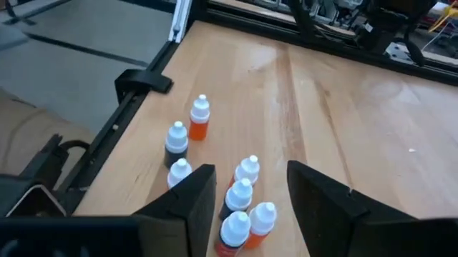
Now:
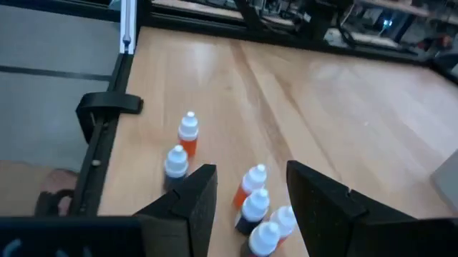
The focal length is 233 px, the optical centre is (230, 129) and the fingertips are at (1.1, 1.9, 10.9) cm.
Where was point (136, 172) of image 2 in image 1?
[145, 142]
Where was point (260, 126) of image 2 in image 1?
[281, 126]
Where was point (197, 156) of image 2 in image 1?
[206, 140]
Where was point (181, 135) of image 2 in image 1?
[191, 117]
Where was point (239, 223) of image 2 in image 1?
[221, 210]
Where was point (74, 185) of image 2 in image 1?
[91, 141]
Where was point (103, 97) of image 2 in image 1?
[140, 74]
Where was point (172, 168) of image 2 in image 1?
[170, 141]
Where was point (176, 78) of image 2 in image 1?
[211, 68]
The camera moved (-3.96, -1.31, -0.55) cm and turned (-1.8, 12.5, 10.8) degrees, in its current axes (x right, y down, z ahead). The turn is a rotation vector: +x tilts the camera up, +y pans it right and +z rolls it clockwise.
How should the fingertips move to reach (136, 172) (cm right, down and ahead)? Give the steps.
Same point in image 1: (145, 142)
Lens distortion: small
Without the rotation = (145, 142) rotated by (1.8, -12.5, -10.8) degrees = (86, 158)
Shift in x = 86 - 136 = -50 px
Pixels from centre = 86 - 230 = -144 px
Depth = (focal length * move right - pixels from centre * move ahead) / shift = (233 * (-3.96) - (-144) * (-0.55)) / (-50) = (-922.68 - 79.2) / (-50) = -1001.88 / (-50) = 20.0 cm
Right of the camera = (x - centre x) * depth / focal length = (136 - 230) * 20.0 / 233 = -8.1 cm
Down from the camera = (y - centre y) * depth / focal length = (172 - 129) * 20.0 / 233 = 3.7 cm
From the fingertips = (right, down, depth) - fingertips = (-8.1, 3.7, 20.0) - (1.1, 1.9, 10.9) = (-9.2, 1.8, 9.1) cm
Is that point where the fingertips would close? no
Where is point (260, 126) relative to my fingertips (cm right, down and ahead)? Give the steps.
Same point in image 1: (281, 126)
Lens distortion: small
Without the rotation = (281, 126) rotated by (1.8, -12.5, -10.8) degrees = (228, 114)
Shift in x = 228 - 260 = -32 px
Pixels from centre = 228 - 230 = -2 px
Depth = (focal length * move right - pixels from centre * move ahead) / shift = (233 * (-3.96) - (-2) * (-0.55)) / (-32) = (-922.68 - 1.1) / (-32) = -923.78 / (-32) = 28.9 cm
Right of the camera = (x - centre x) * depth / focal length = (260 - 230) * 28.9 / 233 = 3.7 cm
Down from the camera = (y - centre y) * depth / focal length = (126 - 129) * 28.9 / 233 = -0.4 cm
From the fingertips = (right, down, depth) - fingertips = (3.7, -0.4, 28.9) - (1.1, 1.9, 10.9) = (2.6, -2.3, 18.0) cm
Is that point where the fingertips would close? no
